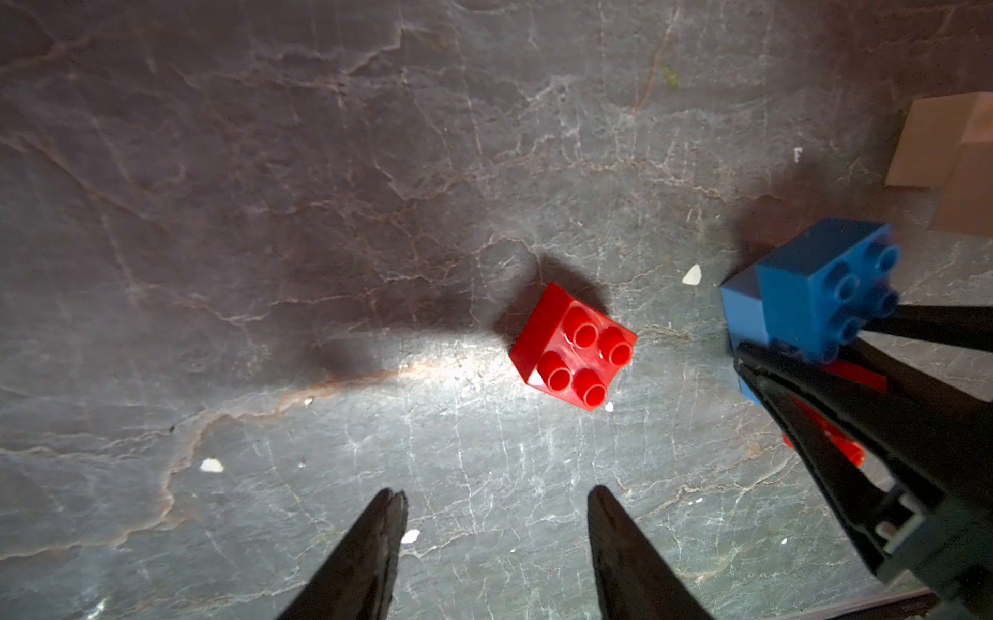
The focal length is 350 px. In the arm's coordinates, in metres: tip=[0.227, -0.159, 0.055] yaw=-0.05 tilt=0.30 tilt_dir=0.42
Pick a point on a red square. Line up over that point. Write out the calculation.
Red square: at (570, 352)
Where the gripper would land: (463, 408)
Gap right in the picture ≈ 0.035 m
Gap up in the picture ≈ 0.028 m
Picture right, in the arm's axes = (cos(yaw), sin(yaw)) = (cos(-0.05), sin(-0.05)) = (0.999, -0.050)
Picture up, in the arm's axes = (-sin(yaw), cos(yaw)) = (0.050, 0.999)
Move = gap right × picture right + gap up × picture up = 0.035 × (0.999, -0.050) + 0.028 × (0.050, 0.999) = (0.036, 0.026) m
New position = tip + move = (0.227, -0.159) + (0.036, 0.026) = (0.263, -0.133) m
Distance to move = √(0.036² + 0.026²) = 0.044 m
Lined up already (within 0.02 m)? 0.044 ≥ 0.02, so no
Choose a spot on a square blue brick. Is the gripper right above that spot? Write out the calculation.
Square blue brick: at (825, 289)
Where the gripper would land: (463, 408)
Gap right in the picture ≈ 0.117 m
Gap up in the picture ≈ 0.046 m
Picture right, in the arm's axes = (cos(yaw), sin(yaw)) = (cos(-0.05), sin(-0.05)) = (0.999, -0.050)
Picture up, in the arm's axes = (-sin(yaw), cos(yaw)) = (0.050, 0.999)
Move = gap right × picture right + gap up × picture up = 0.117 × (0.999, -0.050) + 0.046 × (0.050, 0.999) = (0.119, 0.040) m
New position = tip + move = (0.227, -0.159) + (0.119, 0.040) = (0.346, -0.119) m
Distance to move = √(0.119² + 0.040²) = 0.126 m
Lined up (within 0.02 m)? 0.126 ≥ 0.02, so no
